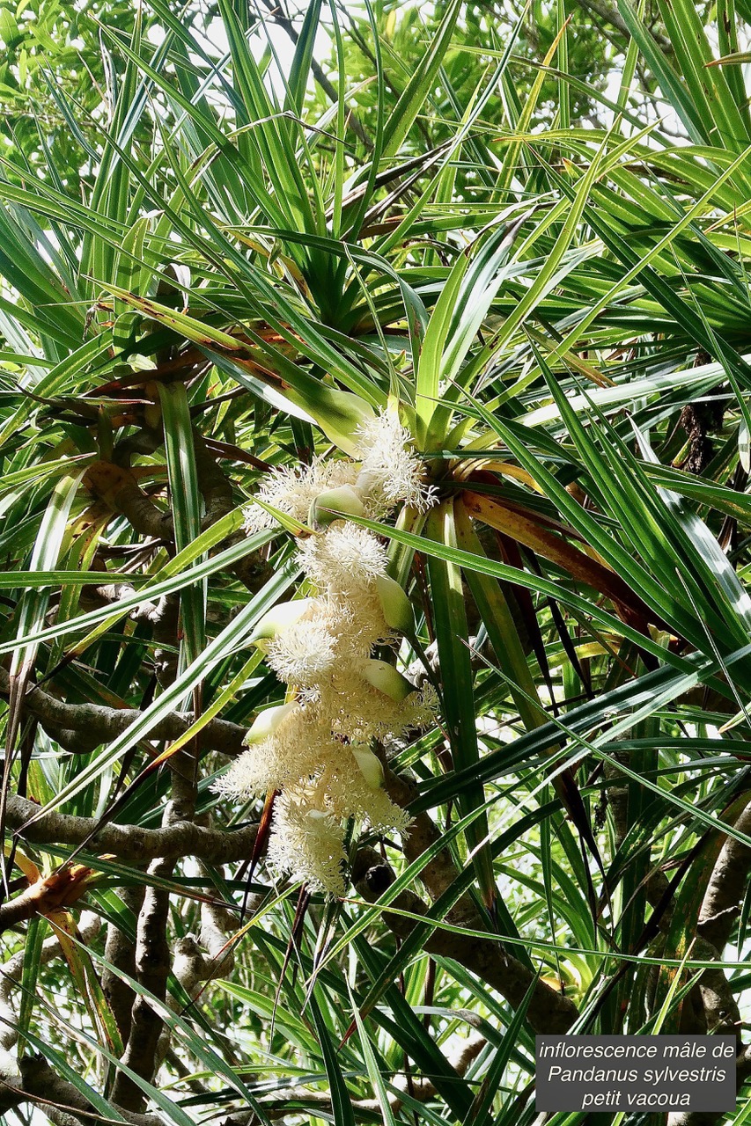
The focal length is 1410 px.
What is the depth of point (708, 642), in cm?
106.0
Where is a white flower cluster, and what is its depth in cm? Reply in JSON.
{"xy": [335, 664], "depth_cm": 99.3}
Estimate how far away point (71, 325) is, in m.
1.486
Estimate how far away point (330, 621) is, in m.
0.996
